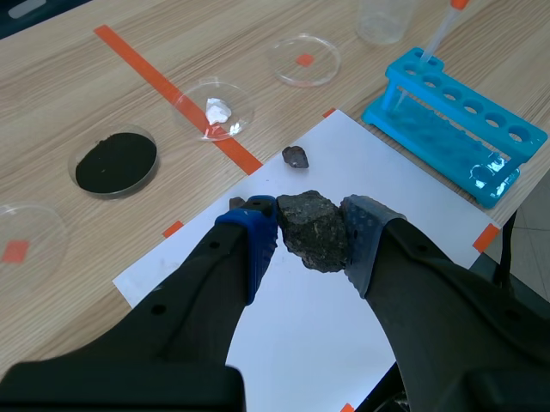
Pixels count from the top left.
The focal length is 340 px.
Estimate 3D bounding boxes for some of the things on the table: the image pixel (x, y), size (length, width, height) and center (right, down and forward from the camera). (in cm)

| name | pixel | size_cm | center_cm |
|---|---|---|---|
| blue test tube rack | [470, 139] | [15.7, 8.3, 7.3] | [18.2, -8.4, 33.9] |

